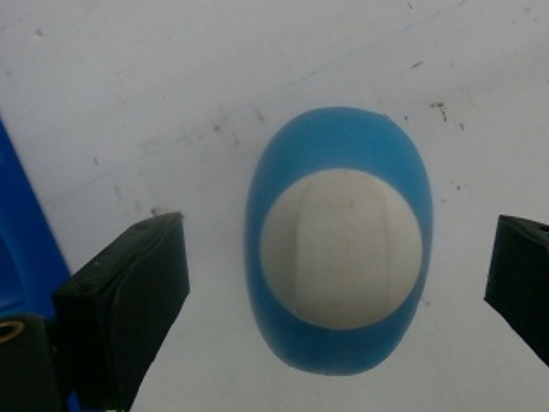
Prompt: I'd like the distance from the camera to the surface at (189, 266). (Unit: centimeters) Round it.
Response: roughly 28 cm

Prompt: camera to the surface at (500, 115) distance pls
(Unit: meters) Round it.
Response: roughly 0.24 m

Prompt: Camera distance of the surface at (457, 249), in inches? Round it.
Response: roughly 10 in

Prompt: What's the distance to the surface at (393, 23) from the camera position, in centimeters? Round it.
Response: roughly 25 cm

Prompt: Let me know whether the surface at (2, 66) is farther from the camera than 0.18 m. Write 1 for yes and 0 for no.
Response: 1

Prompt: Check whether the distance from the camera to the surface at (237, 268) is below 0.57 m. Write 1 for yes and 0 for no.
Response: 1

